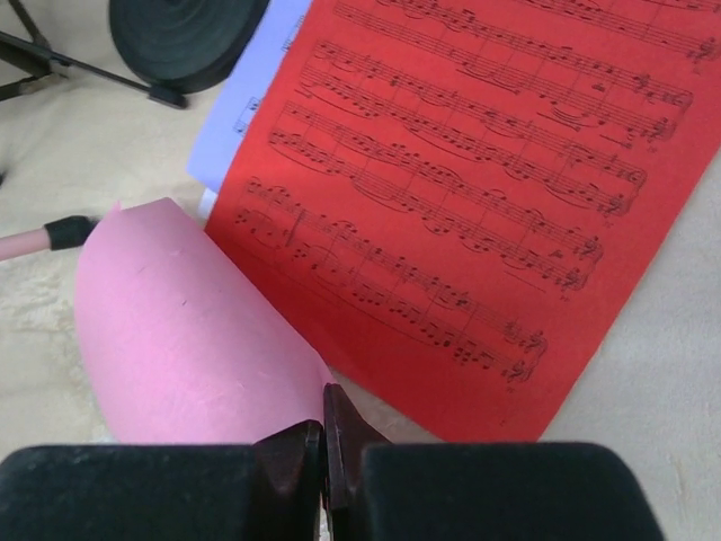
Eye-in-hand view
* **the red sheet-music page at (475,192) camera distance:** 24.1 cm
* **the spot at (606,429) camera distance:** 22.3 cm
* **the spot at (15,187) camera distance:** 32.7 cm
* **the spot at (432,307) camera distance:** 24.3 cm
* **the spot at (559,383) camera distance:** 22.7 cm
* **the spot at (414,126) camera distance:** 25.2 cm
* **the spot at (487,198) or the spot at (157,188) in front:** the spot at (487,198)
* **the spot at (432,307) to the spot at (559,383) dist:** 6.7 cm
